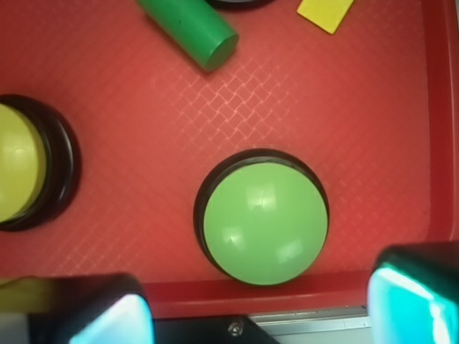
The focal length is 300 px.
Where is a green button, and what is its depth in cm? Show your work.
Pixel: (264, 220)
Edge pixels: (261, 148), (261, 285)
Apparent size = 285 - 148 = 137 px
Real size ~ 8.1 cm
Depth = focal length * real size / apparent size = 300 * 8.1 / 137 = 17.7 cm
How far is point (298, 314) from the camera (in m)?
0.206
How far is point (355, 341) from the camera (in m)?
0.214
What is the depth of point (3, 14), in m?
0.180
